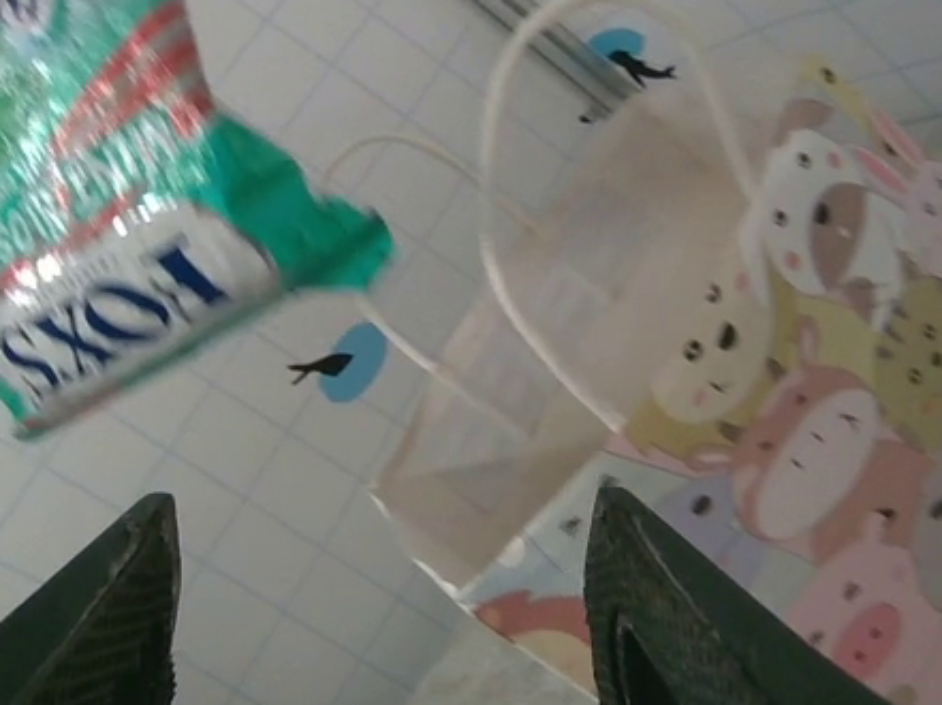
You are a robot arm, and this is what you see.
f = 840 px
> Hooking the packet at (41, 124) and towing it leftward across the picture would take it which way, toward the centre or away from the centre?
away from the centre
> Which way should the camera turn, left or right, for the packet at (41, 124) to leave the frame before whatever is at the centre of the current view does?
right
